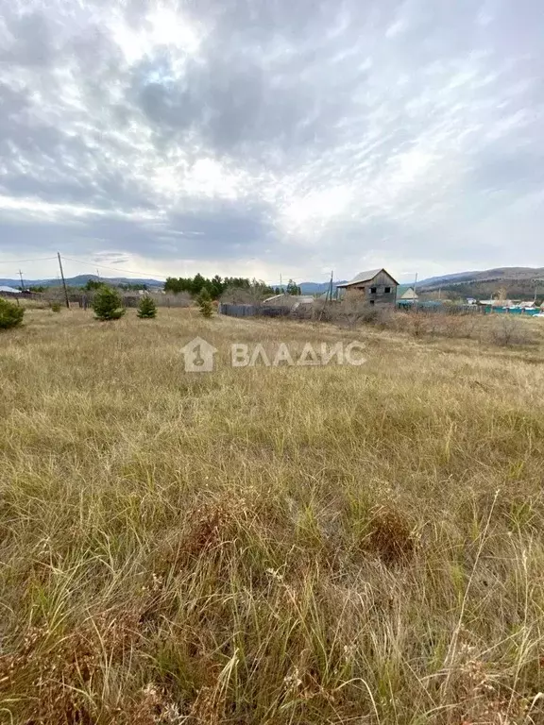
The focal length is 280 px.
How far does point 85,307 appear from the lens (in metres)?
34.2

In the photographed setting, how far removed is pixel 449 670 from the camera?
3.30 feet

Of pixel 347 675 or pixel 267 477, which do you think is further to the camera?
pixel 267 477

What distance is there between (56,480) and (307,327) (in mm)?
20720

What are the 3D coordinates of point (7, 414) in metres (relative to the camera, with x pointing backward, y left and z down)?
(-3.32, 3.17, 0.63)

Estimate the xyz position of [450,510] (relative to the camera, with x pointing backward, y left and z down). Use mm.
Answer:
(-1912, -1225, 1017)

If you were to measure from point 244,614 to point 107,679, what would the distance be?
1.77 ft

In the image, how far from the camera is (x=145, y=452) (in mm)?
2537

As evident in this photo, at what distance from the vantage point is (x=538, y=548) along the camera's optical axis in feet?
5.03

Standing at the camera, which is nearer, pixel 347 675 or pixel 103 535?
pixel 347 675

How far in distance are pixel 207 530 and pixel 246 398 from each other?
2540 mm

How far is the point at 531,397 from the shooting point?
4113 mm

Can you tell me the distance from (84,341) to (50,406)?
6506 millimetres

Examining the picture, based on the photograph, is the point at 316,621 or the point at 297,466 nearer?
the point at 316,621

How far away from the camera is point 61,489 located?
6.63ft

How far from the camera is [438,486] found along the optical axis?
2199 millimetres

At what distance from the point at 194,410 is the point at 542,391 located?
554 centimetres

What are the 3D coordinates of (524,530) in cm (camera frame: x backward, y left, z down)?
(-175, -159, 105)

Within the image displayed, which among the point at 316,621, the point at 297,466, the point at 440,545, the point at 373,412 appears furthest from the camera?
the point at 373,412

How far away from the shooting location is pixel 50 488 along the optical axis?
2.02 m

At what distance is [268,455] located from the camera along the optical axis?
2.70 metres

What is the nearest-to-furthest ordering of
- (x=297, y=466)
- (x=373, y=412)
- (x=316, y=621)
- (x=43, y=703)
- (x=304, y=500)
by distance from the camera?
(x=43, y=703) → (x=316, y=621) → (x=304, y=500) → (x=297, y=466) → (x=373, y=412)

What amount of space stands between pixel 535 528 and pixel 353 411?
191 cm
